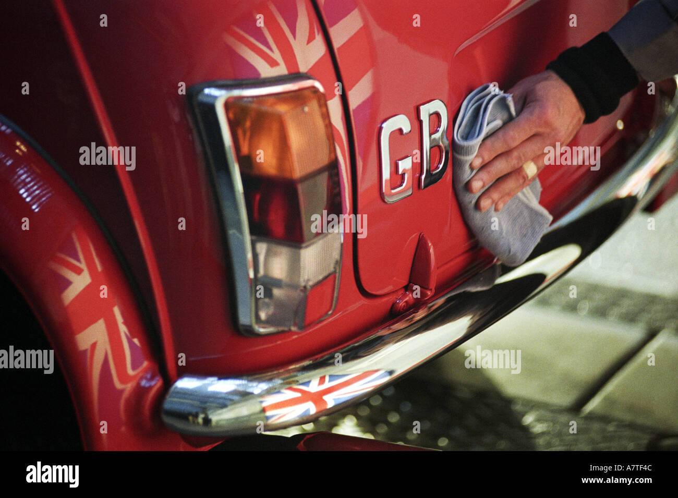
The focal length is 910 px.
Q: How long would a straight line from the black jacket cuff at (596, 75) to the grey polishing cloth at (520, 208) be?
A: 17.7 centimetres
Q: What distance is there between the chrome tail light surround at (257, 255) and the tail light at (275, 197)?
A: 5.4 centimetres
Q: Work out how far the black jacket cuff is from the camera's viewpoint.
A: 102.1 centimetres
Q: So how far away from us is the tail light in this picture?
A: 77.1 centimetres
Q: Estimate the distance between the camera and point (13, 389).
A: 84.5 centimetres
